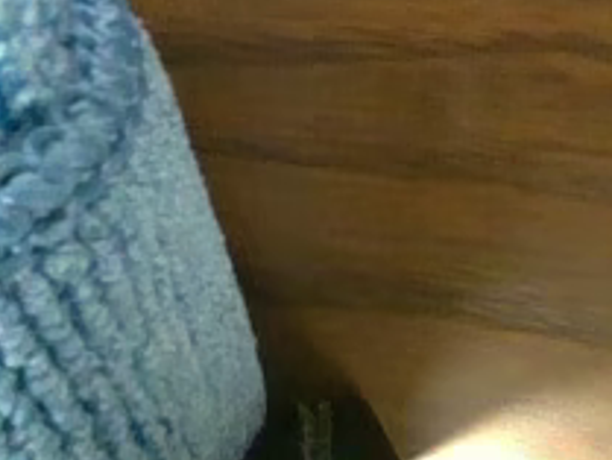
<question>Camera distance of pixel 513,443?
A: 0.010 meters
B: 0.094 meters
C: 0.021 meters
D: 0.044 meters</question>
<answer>B</answer>
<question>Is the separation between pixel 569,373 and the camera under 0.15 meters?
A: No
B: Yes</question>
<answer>B</answer>
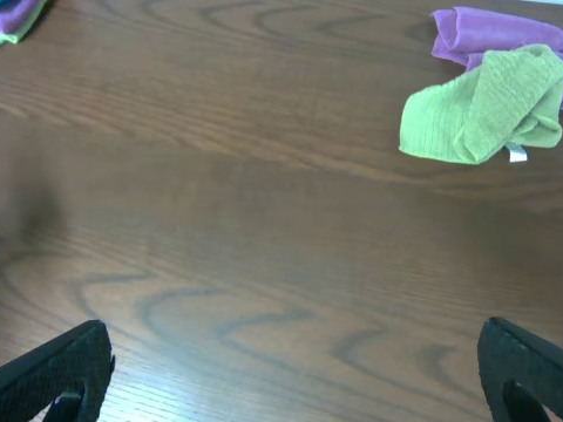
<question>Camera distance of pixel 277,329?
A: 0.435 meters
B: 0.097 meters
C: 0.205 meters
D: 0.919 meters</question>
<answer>A</answer>
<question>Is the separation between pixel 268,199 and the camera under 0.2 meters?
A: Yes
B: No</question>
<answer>B</answer>
